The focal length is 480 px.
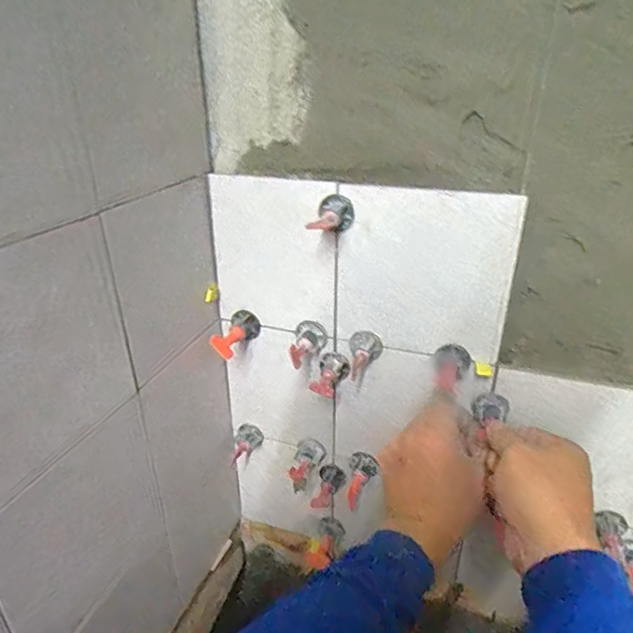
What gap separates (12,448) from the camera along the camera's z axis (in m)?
0.296

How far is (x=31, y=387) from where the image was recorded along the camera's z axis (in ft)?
0.995

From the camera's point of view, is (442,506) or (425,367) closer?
(442,506)

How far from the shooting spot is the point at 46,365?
0.310 m

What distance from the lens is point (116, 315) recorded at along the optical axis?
1.191ft

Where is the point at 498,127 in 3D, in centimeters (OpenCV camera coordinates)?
(13.8, -14.4, 36.5)

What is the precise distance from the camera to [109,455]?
0.377 metres

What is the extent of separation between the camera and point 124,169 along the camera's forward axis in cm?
36.4

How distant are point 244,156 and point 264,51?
0.088 meters

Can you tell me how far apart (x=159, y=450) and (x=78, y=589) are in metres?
0.118

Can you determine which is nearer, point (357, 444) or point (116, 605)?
point (116, 605)

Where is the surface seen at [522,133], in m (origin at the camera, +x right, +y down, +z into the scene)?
(0.155, -0.138, 0.363)

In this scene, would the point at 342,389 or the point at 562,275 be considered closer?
the point at 562,275

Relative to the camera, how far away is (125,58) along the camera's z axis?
30.4 cm

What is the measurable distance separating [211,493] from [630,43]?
54.5cm

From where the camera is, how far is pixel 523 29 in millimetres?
335

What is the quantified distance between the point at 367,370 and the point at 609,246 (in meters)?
0.231

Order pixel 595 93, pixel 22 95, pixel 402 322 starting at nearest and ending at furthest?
pixel 22 95 < pixel 595 93 < pixel 402 322

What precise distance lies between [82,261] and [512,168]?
1.060 ft

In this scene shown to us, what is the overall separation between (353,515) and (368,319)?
26.8 centimetres

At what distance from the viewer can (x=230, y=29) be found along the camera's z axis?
1.335 ft

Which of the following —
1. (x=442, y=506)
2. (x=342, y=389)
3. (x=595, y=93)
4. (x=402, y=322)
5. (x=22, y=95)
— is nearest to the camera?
(x=22, y=95)

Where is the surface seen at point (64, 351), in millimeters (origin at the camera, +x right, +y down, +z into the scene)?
(-168, 24, 321)
